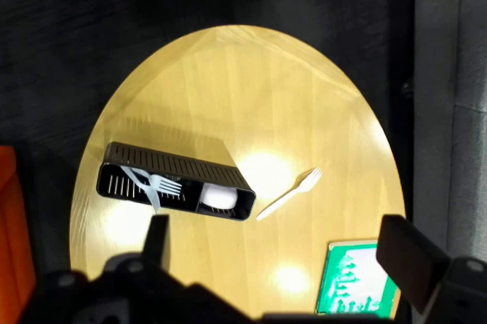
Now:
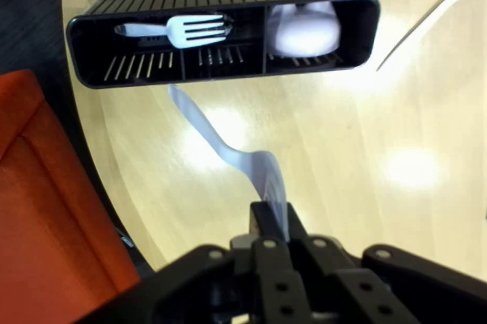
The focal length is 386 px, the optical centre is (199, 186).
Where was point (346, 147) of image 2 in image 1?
[234, 257]
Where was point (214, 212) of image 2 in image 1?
hidden
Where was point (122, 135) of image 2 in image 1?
[94, 221]
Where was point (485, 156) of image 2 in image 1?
[311, 277]
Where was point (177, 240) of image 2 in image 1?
hidden
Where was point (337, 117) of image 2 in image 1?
[231, 237]
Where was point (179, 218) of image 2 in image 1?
hidden
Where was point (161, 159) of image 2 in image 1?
[115, 242]
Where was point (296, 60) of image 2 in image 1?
[212, 208]
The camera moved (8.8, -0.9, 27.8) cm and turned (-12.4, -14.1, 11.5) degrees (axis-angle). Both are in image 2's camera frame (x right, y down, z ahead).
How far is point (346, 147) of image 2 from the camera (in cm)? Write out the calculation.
Same point in image 1: (234, 257)
Lens distortion: small
Corrected for the turn = (234, 257) rotated by (12.4, 14.1, -11.5) degrees = (338, 156)
Parallax in y = 156 - 147 = 9 px, too small to triangulate
Estimated depth ≈ 53.2 cm
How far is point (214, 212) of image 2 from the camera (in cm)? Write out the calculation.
Same point in image 1: hidden, so can't triangulate
Estimated depth ≈ 61.0 cm
